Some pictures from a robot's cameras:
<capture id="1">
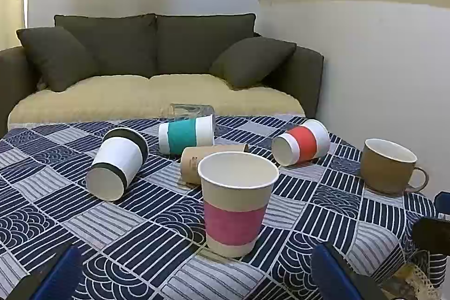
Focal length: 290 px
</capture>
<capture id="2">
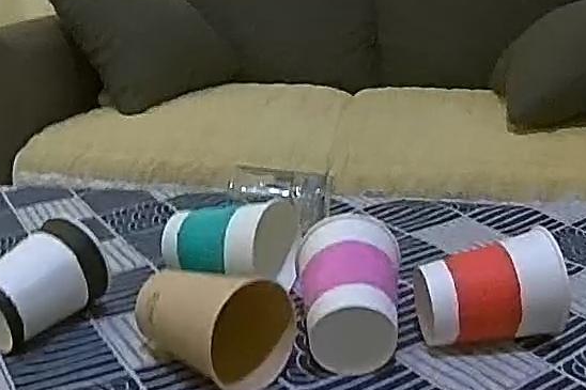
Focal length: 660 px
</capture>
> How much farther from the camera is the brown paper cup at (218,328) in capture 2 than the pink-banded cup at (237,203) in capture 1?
14.1 cm
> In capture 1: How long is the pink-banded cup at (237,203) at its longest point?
10.7 cm
